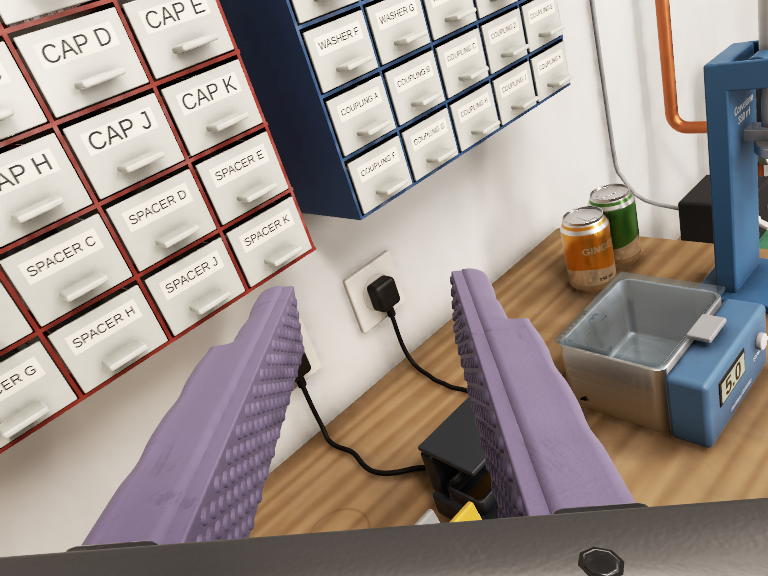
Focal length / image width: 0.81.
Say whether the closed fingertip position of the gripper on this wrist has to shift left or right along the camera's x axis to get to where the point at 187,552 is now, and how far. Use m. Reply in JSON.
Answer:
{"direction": "left", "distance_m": 0.021}

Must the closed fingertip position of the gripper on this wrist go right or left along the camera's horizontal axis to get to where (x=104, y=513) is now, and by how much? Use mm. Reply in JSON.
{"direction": "left", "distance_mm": 43}

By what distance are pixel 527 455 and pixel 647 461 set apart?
58.7 cm

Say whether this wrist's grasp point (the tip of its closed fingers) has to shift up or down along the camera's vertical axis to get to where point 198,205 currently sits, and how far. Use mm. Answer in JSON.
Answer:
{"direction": "up", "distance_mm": 75}

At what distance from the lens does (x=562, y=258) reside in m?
1.017

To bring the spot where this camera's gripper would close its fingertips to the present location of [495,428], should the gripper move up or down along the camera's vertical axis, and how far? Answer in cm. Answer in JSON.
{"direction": "down", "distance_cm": 1.9}

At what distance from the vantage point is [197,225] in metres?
0.495

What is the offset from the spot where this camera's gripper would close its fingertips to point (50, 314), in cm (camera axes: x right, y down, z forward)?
(-23.6, 1.1, 24.2)

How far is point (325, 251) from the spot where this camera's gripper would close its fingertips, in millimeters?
582

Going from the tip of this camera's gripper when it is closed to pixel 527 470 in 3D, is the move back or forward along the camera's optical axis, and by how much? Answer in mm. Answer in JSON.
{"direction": "back", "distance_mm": 106}

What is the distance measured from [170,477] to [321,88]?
51.5 cm

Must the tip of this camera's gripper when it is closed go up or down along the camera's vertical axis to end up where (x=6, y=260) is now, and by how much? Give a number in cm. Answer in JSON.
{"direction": "up", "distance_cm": 2.7}

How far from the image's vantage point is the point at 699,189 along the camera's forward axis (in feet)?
3.623

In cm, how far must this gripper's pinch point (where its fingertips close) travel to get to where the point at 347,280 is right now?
59.8

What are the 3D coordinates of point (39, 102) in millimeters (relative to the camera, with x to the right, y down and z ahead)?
(-234, -126, 427)

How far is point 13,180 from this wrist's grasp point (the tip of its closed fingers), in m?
0.335

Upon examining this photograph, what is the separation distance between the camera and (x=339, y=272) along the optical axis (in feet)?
2.638

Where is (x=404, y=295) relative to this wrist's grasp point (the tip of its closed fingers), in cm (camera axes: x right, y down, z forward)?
(3.2, 0.3, 68.2)

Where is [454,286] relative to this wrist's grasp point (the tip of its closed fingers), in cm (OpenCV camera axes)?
(2.4, -0.8, -1.7)

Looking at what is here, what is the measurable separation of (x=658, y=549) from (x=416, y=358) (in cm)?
83.0
